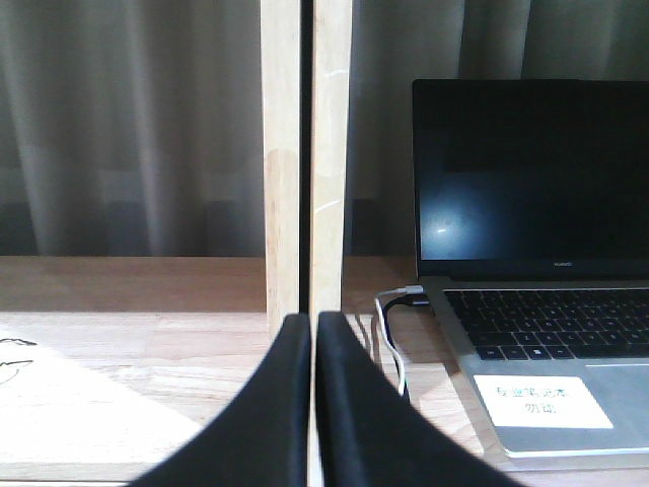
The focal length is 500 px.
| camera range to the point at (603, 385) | 381 millimetres. |
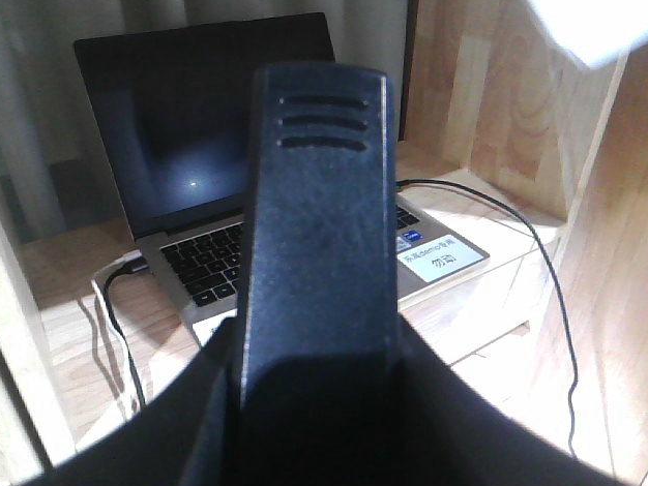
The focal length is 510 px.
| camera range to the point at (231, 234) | 584 millimetres. |
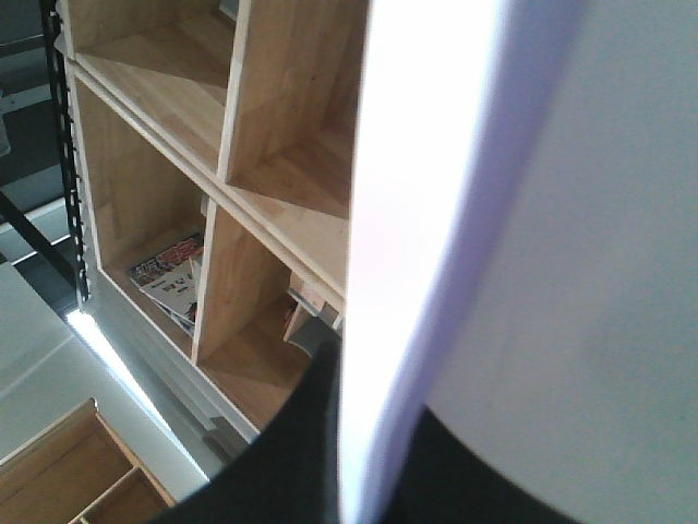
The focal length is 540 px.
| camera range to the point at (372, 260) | 75 millimetres. |
